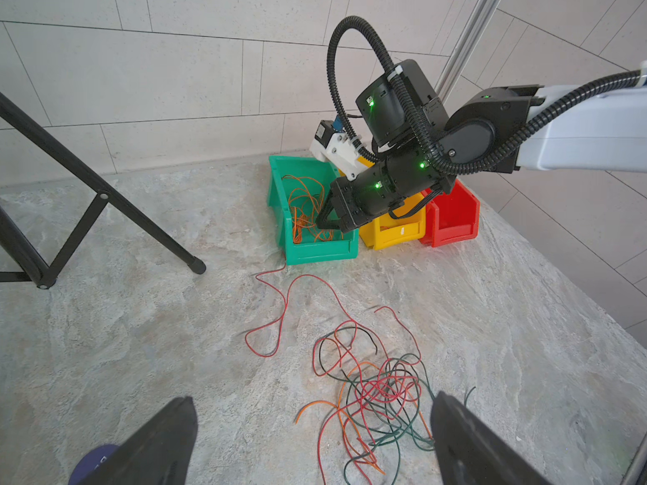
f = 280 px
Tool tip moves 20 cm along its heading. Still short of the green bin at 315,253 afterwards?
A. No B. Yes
B
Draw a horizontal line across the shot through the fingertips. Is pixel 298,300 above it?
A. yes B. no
A
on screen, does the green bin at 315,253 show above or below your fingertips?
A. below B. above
B
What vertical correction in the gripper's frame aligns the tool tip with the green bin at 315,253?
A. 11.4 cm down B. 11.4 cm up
A
